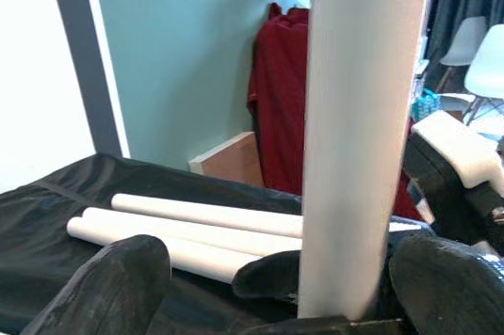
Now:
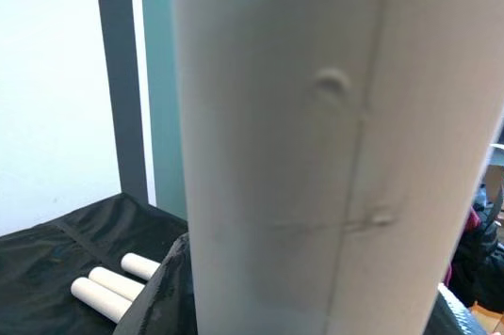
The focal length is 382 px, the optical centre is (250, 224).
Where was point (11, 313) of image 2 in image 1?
[12, 255]
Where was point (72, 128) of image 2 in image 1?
[40, 88]
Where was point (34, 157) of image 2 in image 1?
[6, 118]
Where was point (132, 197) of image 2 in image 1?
[108, 154]
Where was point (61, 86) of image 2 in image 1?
[24, 43]
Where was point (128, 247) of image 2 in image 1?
[115, 191]
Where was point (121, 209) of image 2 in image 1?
[101, 165]
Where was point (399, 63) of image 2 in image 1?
out of view
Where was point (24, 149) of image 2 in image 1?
out of view
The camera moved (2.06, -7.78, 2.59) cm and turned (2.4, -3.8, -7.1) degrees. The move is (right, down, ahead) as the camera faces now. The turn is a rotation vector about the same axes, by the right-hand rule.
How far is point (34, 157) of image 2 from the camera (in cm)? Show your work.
In image 1: (6, 118)
Lens distortion: small
Without the rotation = (6, 118) rotated by (-2.4, 3.8, 7.1) degrees = (56, 112)
Disparity in y = 112 - 157 = -45 px
Pixels from centre = 112 - 224 = -112 px
Depth = (focal length × move down - pixels from centre × move ahead) / disparity = (382 × (-7.78) - (-112) × 2.59) / (-45) = (-2971.96 - (-290.08)) / (-45) = -2681.88 / (-45) = 59.6 cm
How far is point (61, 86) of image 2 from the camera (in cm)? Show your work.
In image 1: (24, 43)
Lens distortion: small
Without the rotation = (24, 43) rotated by (-2.4, 3.8, 7.1) degrees = (82, 44)
Disparity in y = 44 - 86 = -42 px
Pixels from centre = 44 - 224 = -180 px
Depth = (focal length × move down - pixels from centre × move ahead) / disparity = (382 × (-7.78) - (-180) × 2.59) / (-42) = (-2971.96 - (-466.2)) / (-42) = -2505.76 / (-42) = 59.7 cm
